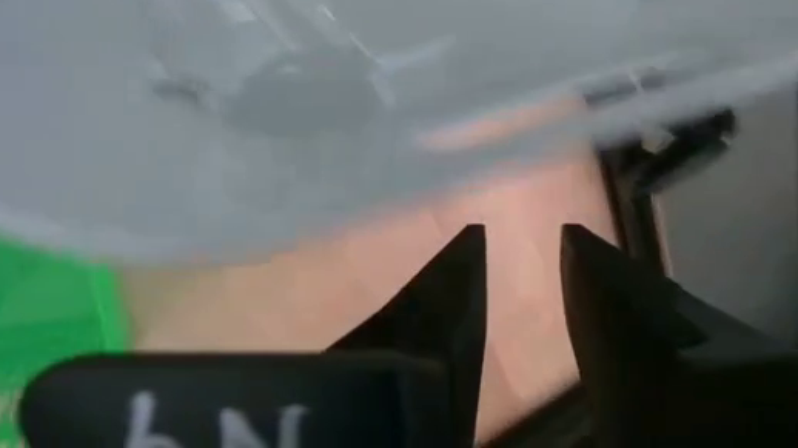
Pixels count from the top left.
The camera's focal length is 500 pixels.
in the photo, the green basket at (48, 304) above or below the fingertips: Below
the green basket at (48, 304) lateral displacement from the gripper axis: Left 0.18 meters
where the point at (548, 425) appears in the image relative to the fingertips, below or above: Below
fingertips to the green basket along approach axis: 0.07 meters
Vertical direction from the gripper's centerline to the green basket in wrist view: Down
